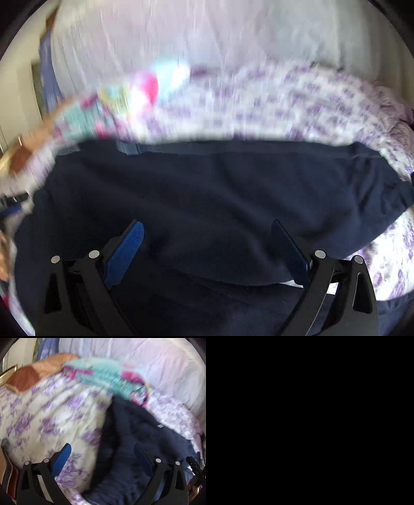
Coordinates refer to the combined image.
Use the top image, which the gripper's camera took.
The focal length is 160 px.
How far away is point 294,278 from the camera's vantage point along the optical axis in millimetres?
66

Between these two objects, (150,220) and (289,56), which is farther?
(289,56)

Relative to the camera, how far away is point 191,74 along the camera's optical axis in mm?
555

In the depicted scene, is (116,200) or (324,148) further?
(324,148)

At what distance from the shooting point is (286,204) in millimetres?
157

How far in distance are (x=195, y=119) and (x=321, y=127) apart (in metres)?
0.297

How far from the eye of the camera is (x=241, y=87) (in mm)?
443

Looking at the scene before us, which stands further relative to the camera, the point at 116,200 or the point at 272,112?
the point at 272,112

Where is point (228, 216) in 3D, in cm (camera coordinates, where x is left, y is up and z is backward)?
(-2.0, -4.1, -15.7)

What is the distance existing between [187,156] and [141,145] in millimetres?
101

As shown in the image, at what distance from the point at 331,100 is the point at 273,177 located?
0.401 metres

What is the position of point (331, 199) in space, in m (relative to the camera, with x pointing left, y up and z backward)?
(-0.151, -0.028, -0.151)

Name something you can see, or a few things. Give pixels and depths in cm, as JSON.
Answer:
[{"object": "pants", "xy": [207, 196], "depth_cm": 17.9}]

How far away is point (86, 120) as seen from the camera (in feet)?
1.022

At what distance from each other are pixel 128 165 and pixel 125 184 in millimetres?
45

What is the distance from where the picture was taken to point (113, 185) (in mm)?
192

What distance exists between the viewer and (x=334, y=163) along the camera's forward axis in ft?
0.639

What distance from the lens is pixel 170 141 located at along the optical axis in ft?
0.923
